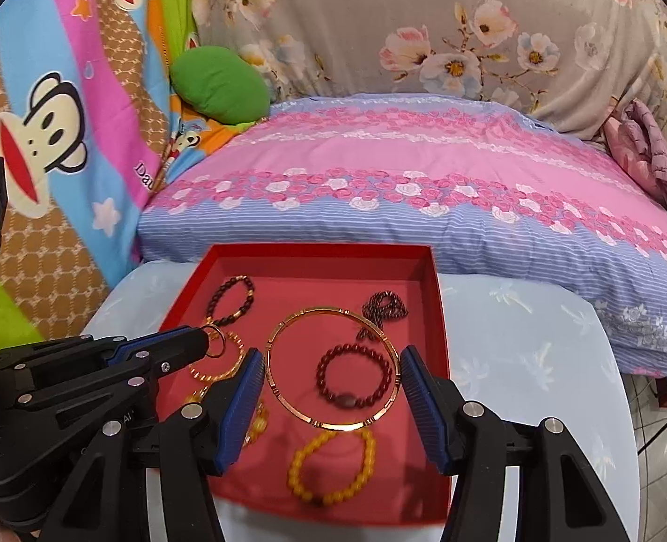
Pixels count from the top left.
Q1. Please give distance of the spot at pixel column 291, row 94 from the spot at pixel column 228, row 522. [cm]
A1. 117.3 cm

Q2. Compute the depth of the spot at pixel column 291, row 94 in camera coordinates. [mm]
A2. 947 mm

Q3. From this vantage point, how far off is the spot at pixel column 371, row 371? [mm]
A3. 233 mm

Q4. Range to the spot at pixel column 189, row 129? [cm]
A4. 62.2 cm

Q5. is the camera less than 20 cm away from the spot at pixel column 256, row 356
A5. yes

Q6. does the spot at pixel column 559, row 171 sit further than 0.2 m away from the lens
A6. yes

